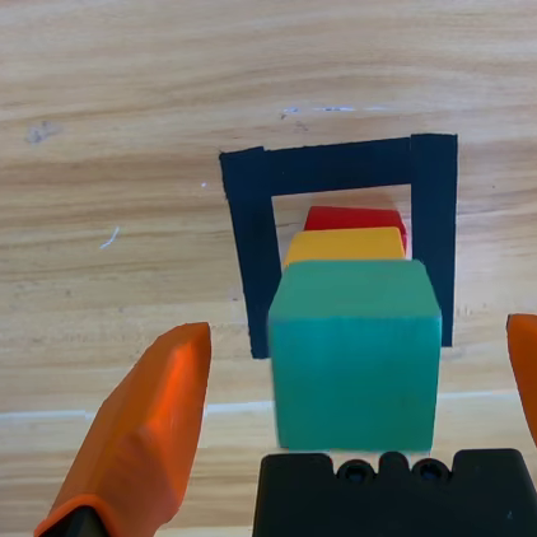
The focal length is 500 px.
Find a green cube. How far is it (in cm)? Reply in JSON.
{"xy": [353, 325], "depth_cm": 11.2}
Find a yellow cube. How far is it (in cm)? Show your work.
Pixel: (378, 242)
Edge pixels: (289, 249), (401, 241)
Apparent size = √((401 − 289)² + (249 − 241)²) = 112 px
True size ≈ 3.8 cm
Distance = focal length × true size / apparent size = 500 × 3.8 / 112 = 17.0 cm
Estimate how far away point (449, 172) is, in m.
0.218
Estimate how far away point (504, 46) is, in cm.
19.7
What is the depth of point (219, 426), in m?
0.279
